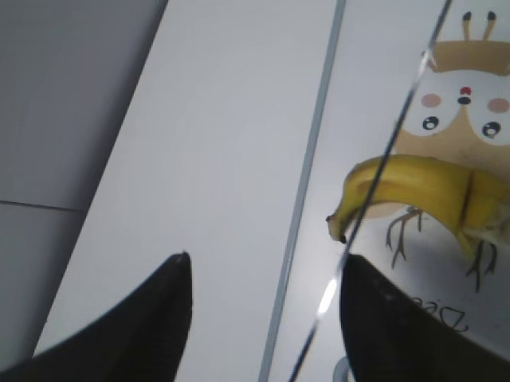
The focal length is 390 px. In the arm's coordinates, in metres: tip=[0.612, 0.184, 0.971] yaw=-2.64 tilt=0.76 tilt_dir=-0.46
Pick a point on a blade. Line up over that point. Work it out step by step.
Blade: at (328, 294)
Spot straight below the gripper: (388, 282)
Error right in the picture ≈ -0.047 m
Error up in the picture ≈ -0.011 m
Picture right, in the arm's axes = (cos(yaw), sin(yaw)) = (cos(-2.64), sin(-2.64)) = (-0.877, -0.481)
Picture up, in the arm's axes = (-sin(yaw), cos(yaw)) = (0.481, -0.877)
Move = error right · picture right + error up · picture up = -0.047 · (-0.877, -0.481) + (-0.011) · (0.481, -0.877) = (0.036, 0.032) m
Goal = tip + move = (0.612, 0.184) + (0.036, 0.032) = (0.648, 0.216) m
Length of the move = √(0.036² + 0.032²) = 0.048 m
Lined up before the move (within 0.02 m)? 0.048 ≥ 0.02, so no
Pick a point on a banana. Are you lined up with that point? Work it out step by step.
Banana: at (466, 198)
Spot straight below the gripper: (388, 282)
Error right in the picture ≈ 0.057 m
Error up in the picture ≈ 0.053 m
Picture right, in the arm's axes = (cos(yaw), sin(yaw)) = (cos(-2.64), sin(-2.64)) = (-0.877, -0.481)
Picture up, in the arm's axes = (-sin(yaw), cos(yaw)) = (0.481, -0.877)
Move = error right · picture right + error up · picture up = 0.057 · (-0.877, -0.481) + 0.053 · (0.481, -0.877) = (-0.024, -0.074) m
Goal = tip + move = (0.612, 0.184) + (-0.024, -0.074) = (0.588, 0.110) m
Length of the move = √((-0.024)² + (-0.074)²) = 0.078 m
Lined up (within 0.02 m)? 0.078 ≥ 0.02, so no
